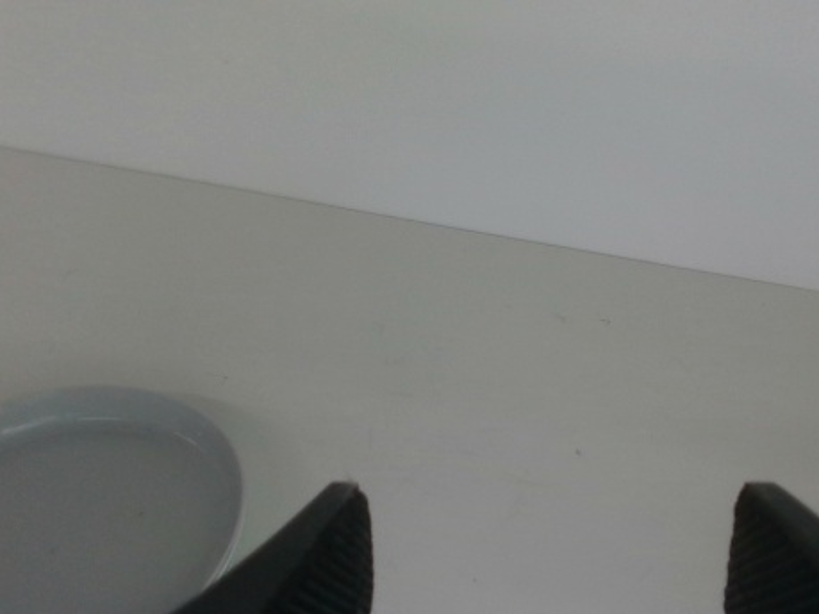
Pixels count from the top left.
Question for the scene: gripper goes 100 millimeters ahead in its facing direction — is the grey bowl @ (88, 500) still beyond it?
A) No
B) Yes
B
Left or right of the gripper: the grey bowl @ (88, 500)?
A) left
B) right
A
